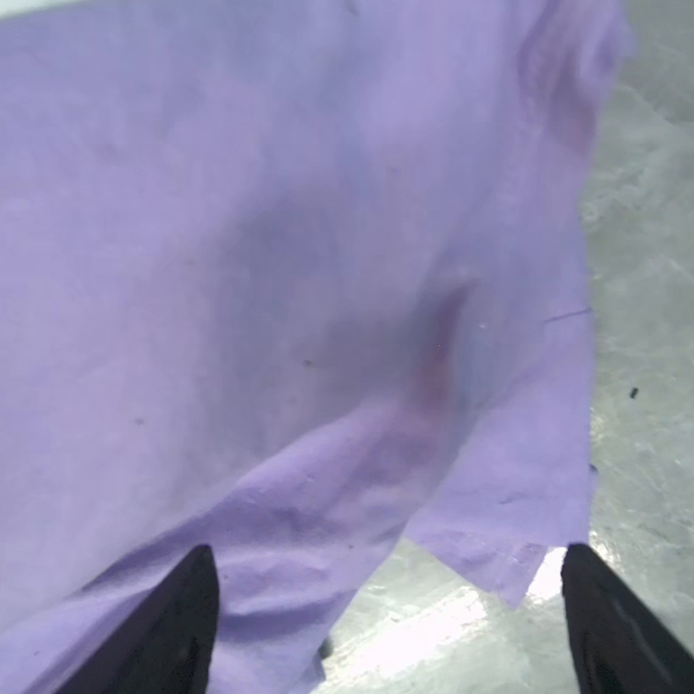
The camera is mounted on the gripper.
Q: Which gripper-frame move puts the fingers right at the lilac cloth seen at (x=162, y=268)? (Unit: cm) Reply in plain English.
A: The fingertips need to go 5.3 cm left, 4.4 cm up and 4.2 cm forward.
